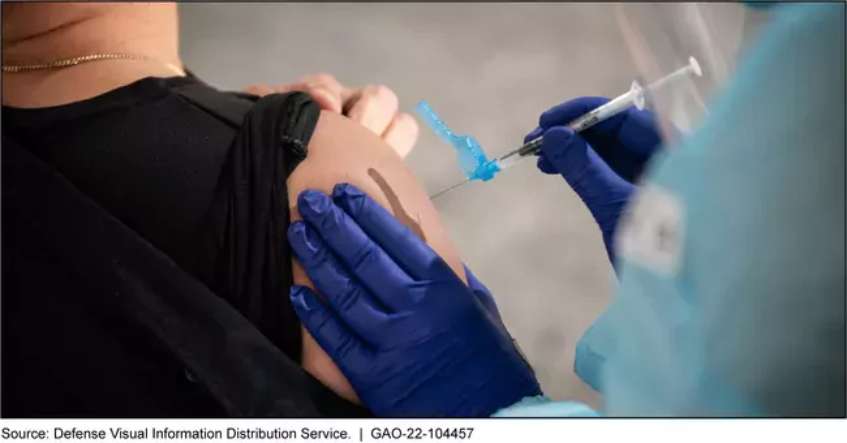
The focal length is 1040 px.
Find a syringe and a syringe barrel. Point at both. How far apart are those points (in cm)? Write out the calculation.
Syringe: at (536, 143), depth: about 56.9 cm
Syringe barrel: at (580, 123), depth: about 56.1 cm
Gap in the image plane: about 2.5 cm
Depth gap = 56.9 - 56.1 = 0.8 cm
Total distance = sqrt(gap in the image plane^2 + depth gap^2) = sqrt(2.5^2 + 0.8^2) = 2.6 cm
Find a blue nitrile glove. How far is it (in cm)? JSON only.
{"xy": [400, 315], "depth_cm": 52.9}
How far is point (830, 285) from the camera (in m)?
0.422
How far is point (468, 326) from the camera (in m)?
0.539
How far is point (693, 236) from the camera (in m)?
0.431
